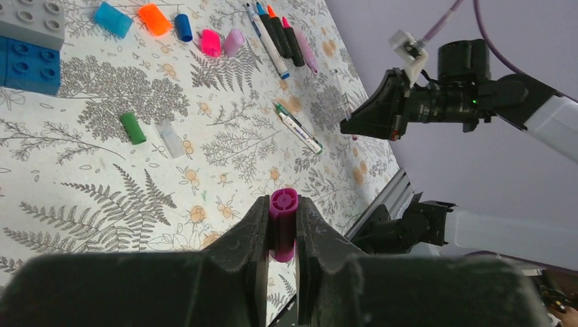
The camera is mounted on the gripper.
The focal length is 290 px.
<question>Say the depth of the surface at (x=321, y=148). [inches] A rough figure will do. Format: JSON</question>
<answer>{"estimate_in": 21}</answer>
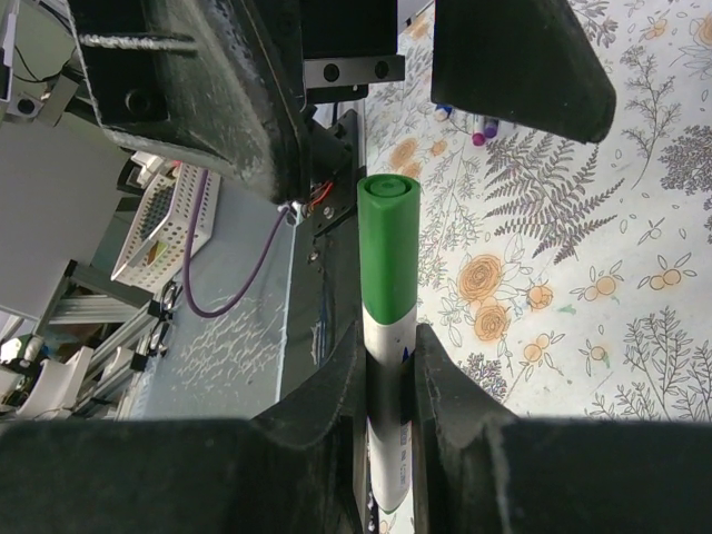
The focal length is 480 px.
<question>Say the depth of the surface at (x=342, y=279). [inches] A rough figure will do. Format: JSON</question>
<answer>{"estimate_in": 20}</answer>
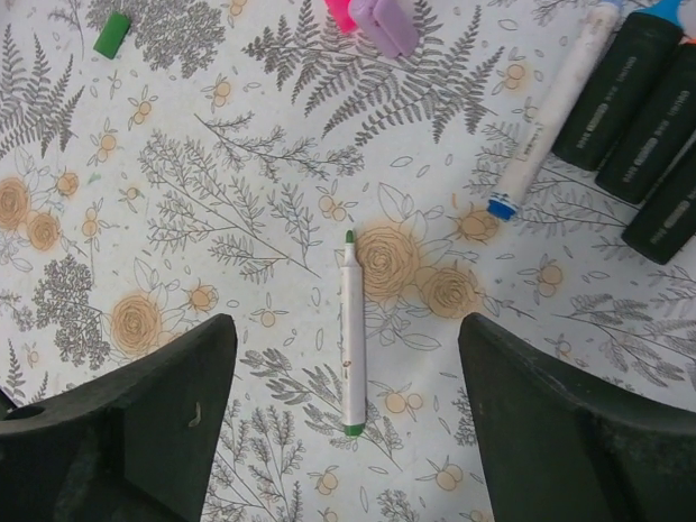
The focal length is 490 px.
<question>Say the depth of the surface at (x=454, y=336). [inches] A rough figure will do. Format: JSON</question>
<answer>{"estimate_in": 10}</answer>
